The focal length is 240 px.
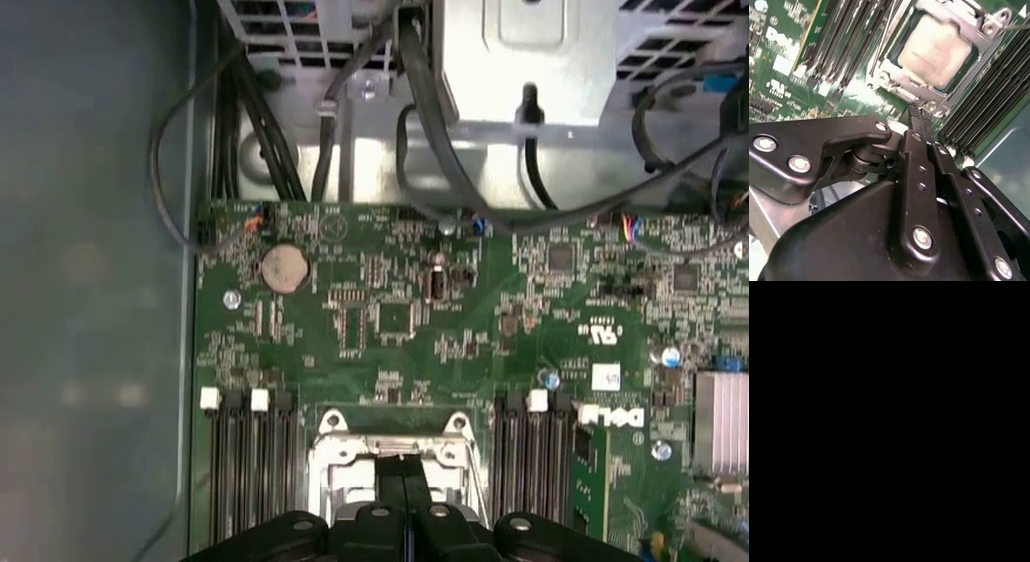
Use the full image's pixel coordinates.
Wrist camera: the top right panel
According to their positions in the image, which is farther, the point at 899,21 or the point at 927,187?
the point at 899,21

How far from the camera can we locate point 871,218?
2.75 inches

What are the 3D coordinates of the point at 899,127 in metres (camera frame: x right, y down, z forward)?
(0.006, -0.008, 0.139)

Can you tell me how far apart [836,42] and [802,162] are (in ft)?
0.424

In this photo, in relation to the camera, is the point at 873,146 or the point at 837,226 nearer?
the point at 837,226

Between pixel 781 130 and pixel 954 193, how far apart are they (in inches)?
2.59

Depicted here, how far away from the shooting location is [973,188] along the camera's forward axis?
0.323ft

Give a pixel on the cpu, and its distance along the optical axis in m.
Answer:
(936, 51), 0.171 m

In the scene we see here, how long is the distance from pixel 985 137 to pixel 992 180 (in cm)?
3.9

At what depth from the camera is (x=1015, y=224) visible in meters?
0.096

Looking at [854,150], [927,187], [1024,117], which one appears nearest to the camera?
[927,187]

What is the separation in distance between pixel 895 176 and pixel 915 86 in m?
0.106

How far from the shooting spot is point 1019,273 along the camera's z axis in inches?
2.66

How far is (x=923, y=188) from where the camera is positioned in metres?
0.084

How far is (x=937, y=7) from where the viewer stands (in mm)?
158

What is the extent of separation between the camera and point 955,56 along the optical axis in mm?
173

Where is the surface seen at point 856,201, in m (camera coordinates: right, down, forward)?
(-0.010, 0.018, 0.074)

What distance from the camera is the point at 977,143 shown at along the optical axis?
0.215 meters
